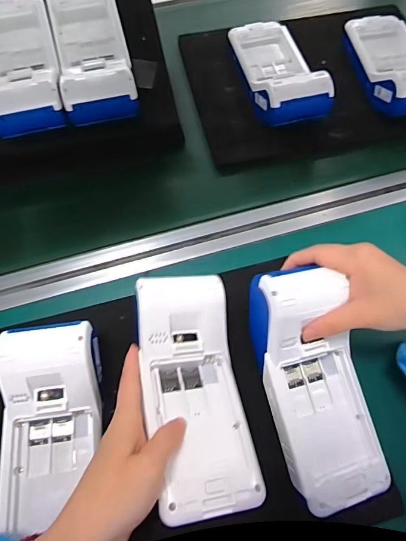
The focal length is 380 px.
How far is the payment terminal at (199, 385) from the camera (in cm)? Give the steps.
Endpoints: (177, 276), (214, 517)
Real span ≈ 19.9 cm
Apparent span = √((214 - 177)² + (517 - 276)²) = 244 px
Distance = focal length · real span / apparent span = 380 · 19.9 / 244 = 31.0 cm
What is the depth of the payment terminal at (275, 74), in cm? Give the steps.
Endpoints: (264, 22), (301, 121)
Real span ≈ 13.7 cm
Apparent span = √((301 - 264)² + (121 - 22)²) = 106 px
Distance = focal length · real span / apparent span = 380 · 13.7 / 106 = 49.1 cm
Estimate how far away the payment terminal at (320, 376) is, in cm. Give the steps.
Endpoints: (287, 271), (340, 511)
Real span ≈ 20.3 cm
Apparent span = √((340 - 287)² + (511 - 271)²) = 246 px
Distance = focal length · real span / apparent span = 380 · 20.3 / 246 = 31.4 cm
